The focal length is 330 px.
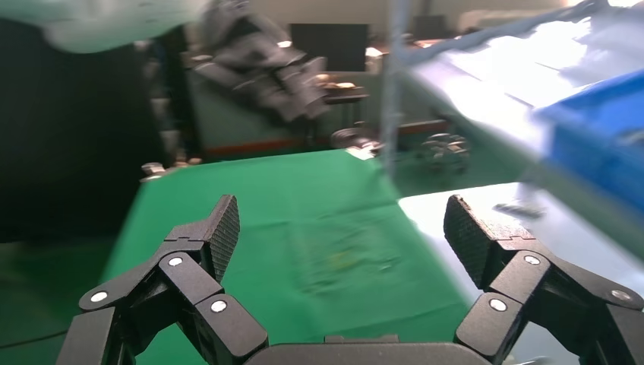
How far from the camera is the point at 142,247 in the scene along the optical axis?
0.61 metres
